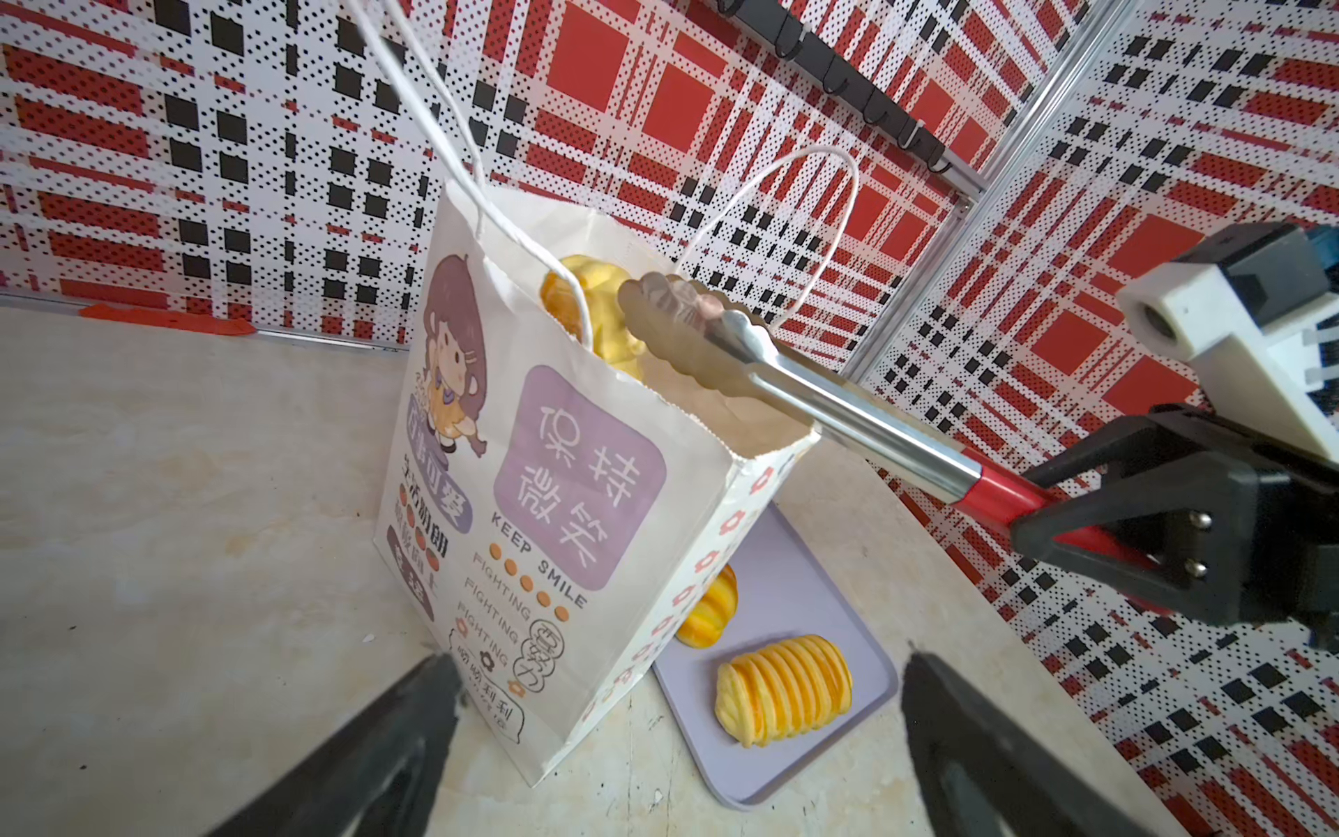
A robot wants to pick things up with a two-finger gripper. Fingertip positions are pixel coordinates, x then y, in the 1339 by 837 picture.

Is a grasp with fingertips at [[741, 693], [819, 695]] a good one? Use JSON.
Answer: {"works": false, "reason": "too_narrow"}

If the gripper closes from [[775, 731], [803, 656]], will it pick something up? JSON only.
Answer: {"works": false, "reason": "too_narrow"}

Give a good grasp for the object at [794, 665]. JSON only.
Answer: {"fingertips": [[757, 645], [809, 750]]}

